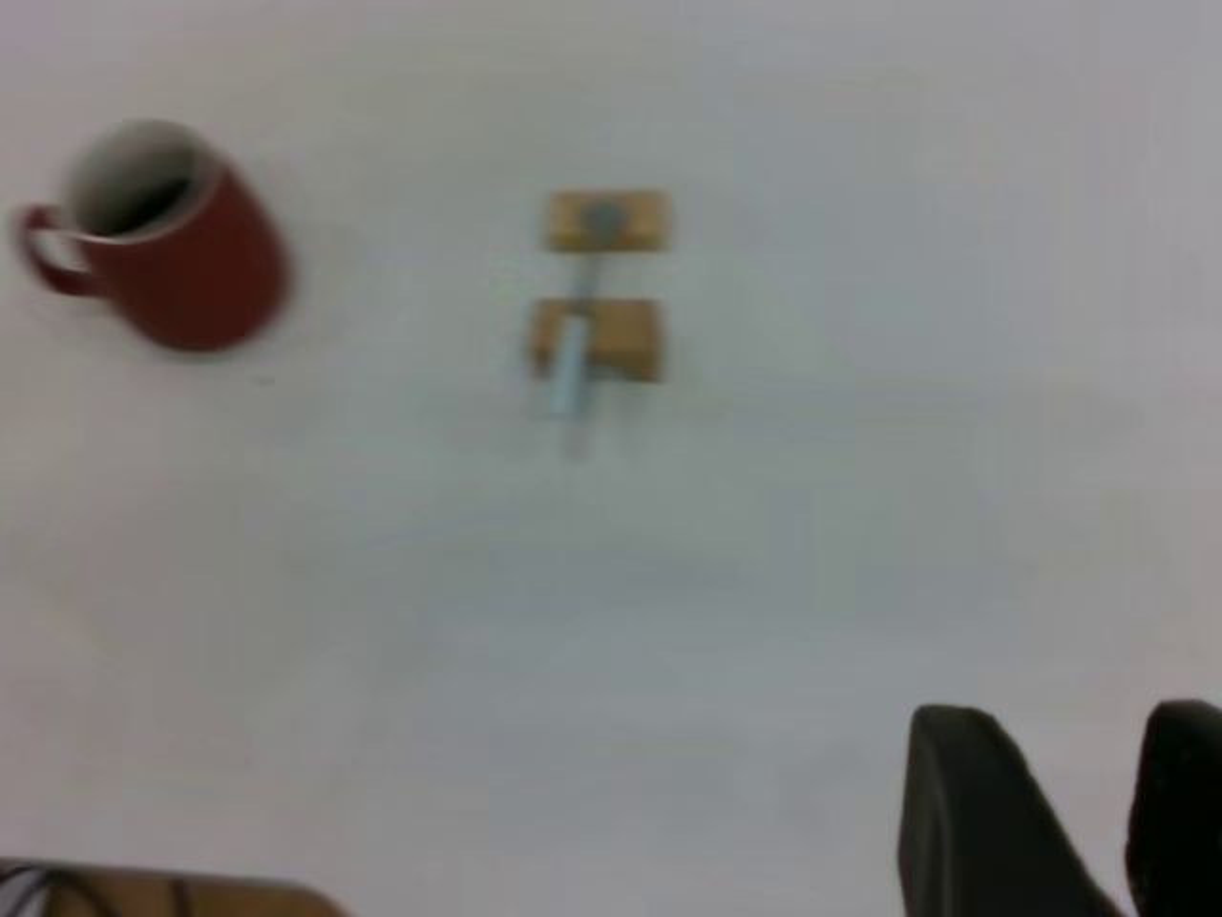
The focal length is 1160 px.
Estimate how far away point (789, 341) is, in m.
0.569
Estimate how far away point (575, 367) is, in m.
0.534
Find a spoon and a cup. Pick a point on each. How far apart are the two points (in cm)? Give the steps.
Spoon: at (573, 365), depth ≈ 53.3 cm
Cup: at (182, 258), depth ≈ 54.6 cm
Difference in the image plane ≈ 19.0 cm
Depth difference = 54.6 - 53.3 = 1.3 cm
Distance = sqrt(difference in the image plane^2 + depth difference^2) = sqrt(19.0^2 + 1.3^2) = 19.0 cm
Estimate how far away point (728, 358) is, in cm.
56.8
